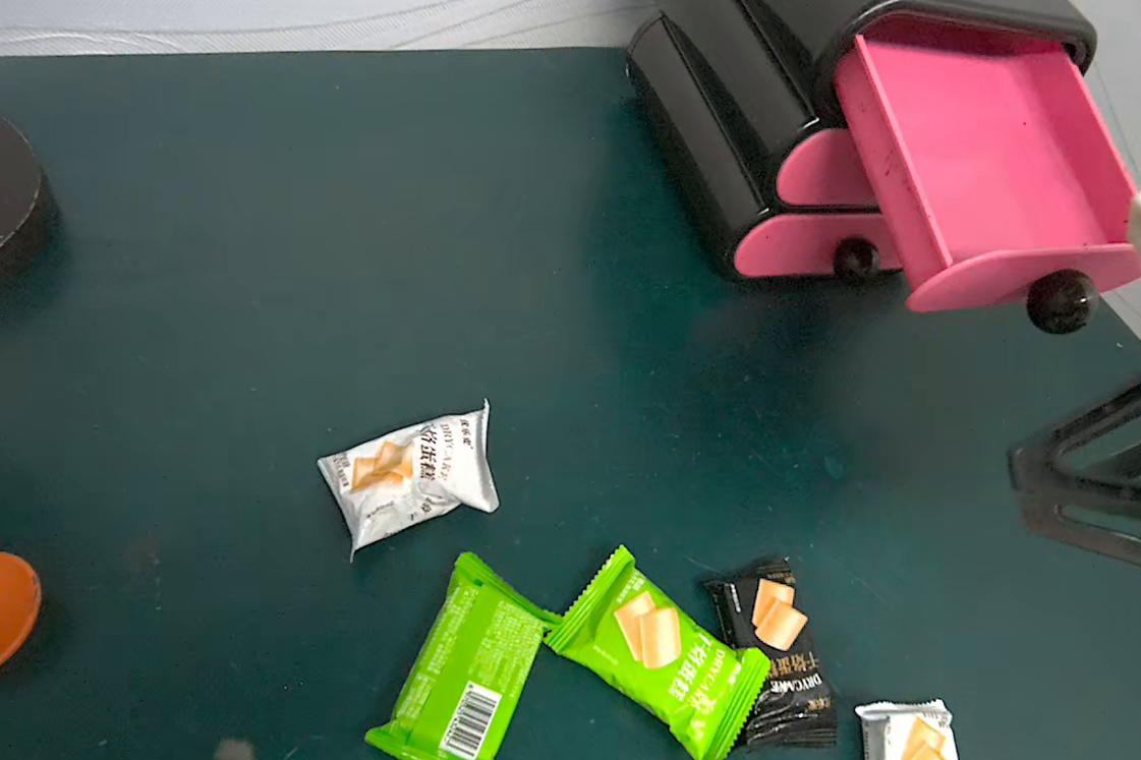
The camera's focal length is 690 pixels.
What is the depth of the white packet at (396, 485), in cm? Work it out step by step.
True size ≈ 6.4 cm
Opposite edges: (339, 504), (485, 457)
Size in pixels = √((485 − 339)² + (504 − 457)²) = 153 px
Distance from the camera = focal length × true size ÷ size in pixels = 690 × 6.4 ÷ 153 = 28.9 cm
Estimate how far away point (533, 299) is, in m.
0.399
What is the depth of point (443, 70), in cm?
47.6
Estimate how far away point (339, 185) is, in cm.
39.6
